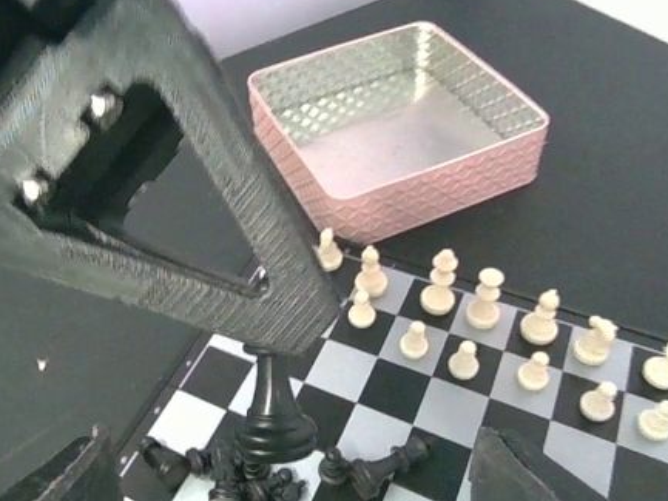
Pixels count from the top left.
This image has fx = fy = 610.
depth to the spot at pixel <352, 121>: 51.9 centimetres
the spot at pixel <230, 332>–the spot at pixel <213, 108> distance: 4.6 centimetres
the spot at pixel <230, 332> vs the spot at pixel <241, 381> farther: The spot at pixel <241, 381>
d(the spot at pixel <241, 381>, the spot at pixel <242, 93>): 32.2 centimetres
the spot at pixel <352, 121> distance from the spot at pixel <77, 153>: 42.1 centimetres
